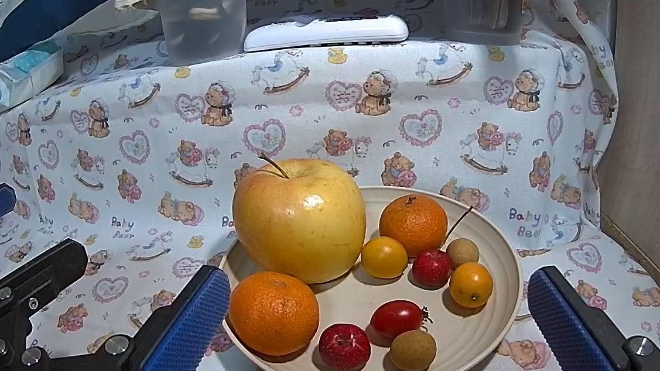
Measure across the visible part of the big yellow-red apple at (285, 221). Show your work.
True span ≈ 8.3 cm
Opposite edges: (233, 221), (365, 221)
Apparent span = 365 - 233 = 132 px
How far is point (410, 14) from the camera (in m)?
0.37
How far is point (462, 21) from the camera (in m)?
0.29
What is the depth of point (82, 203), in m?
0.29
